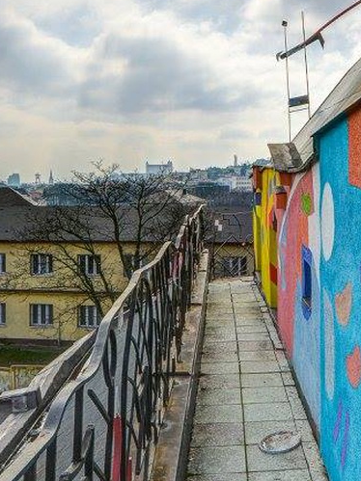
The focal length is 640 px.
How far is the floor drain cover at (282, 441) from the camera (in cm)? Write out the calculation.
Endpoints: (258, 445), (301, 439)
Actual size ≈ 38.8 cm
Size in the image = √((301 − 258)² + (445 − 439)²) = 43 px
Distance from the camera = focal length × actual size / size in the image = 640 × 38.8 / 43 = 577.5 cm
